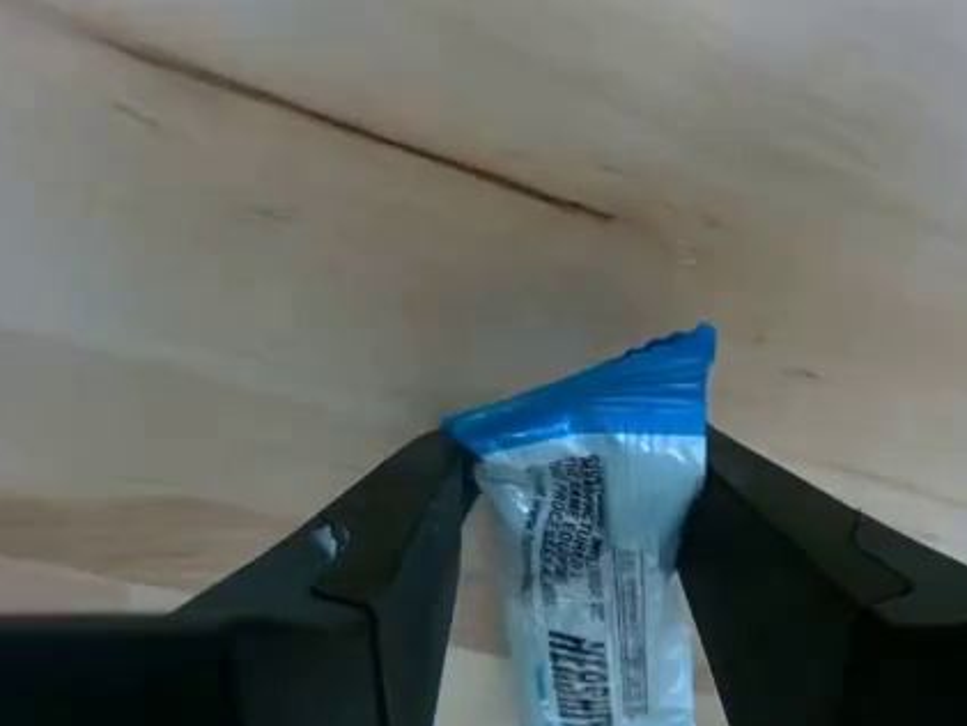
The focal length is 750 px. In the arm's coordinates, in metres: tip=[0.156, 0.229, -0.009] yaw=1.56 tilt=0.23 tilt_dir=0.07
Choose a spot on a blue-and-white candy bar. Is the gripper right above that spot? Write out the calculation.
Blue-and-white candy bar: at (586, 550)
Where the gripper would land: (579, 459)
Gap right in the picture ≈ -0.001 m
Gap up in the picture ≈ 0.002 m
Picture right, in the arm's axes = (cos(yaw), sin(yaw)) = (cos(1.56), sin(1.56)) = (0.011, 1.000)
Picture up, in the arm's axes = (-sin(yaw), cos(yaw)) = (-1.000, 0.011)
Move = gap right × picture right + gap up × picture up = -0.001 × (0.011, 1.000) + 0.002 × (-1.000, 0.011) = (-0.002, -0.001) m
Target = tip + move = (0.156, 0.229) + (-0.002, -0.001) = (0.154, 0.228) m
Length of the move = √((-0.002)² + (-0.001)²) = 0.002 m
Lined up (within 0.02 m)? 0.002 < 0.02, so yes
